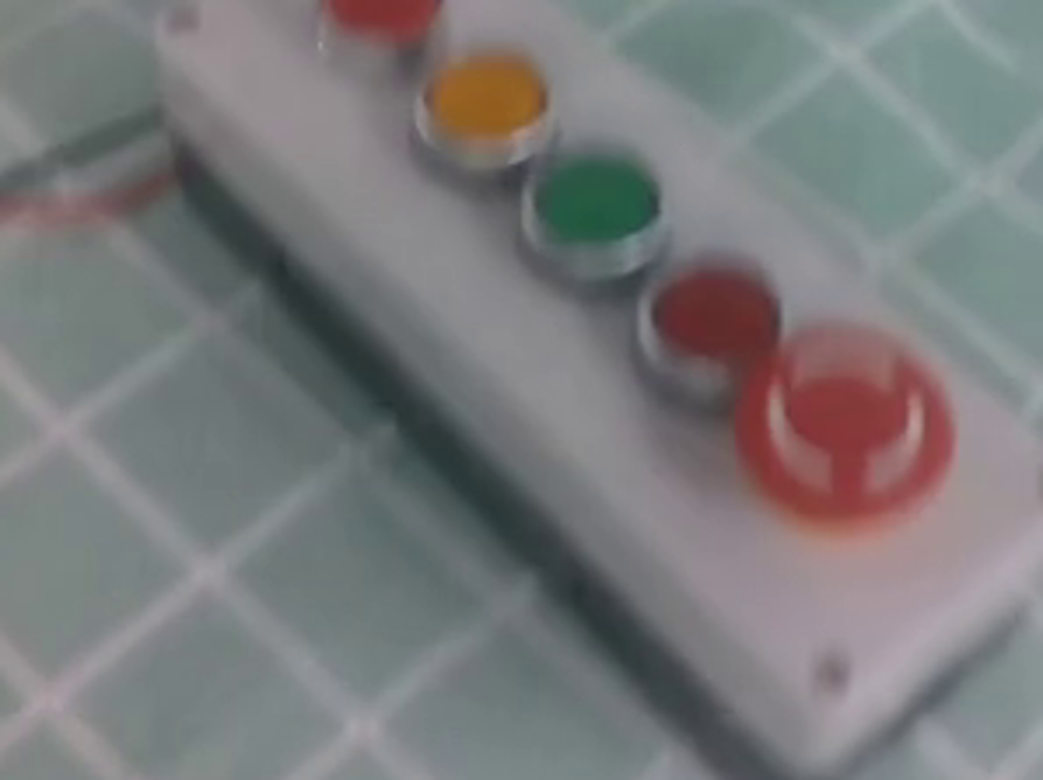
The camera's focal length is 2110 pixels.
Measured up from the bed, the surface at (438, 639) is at 0.000 m.
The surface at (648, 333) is 0.075 m above the bed.
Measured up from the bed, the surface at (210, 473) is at 0.000 m.
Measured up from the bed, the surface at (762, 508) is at 0.066 m.
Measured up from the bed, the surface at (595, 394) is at 0.065 m.
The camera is 0.407 m above the bed.
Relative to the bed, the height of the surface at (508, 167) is 0.071 m.
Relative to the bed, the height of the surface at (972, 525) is 0.063 m.
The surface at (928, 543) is 0.064 m above the bed.
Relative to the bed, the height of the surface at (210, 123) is 0.054 m.
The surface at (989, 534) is 0.063 m above the bed.
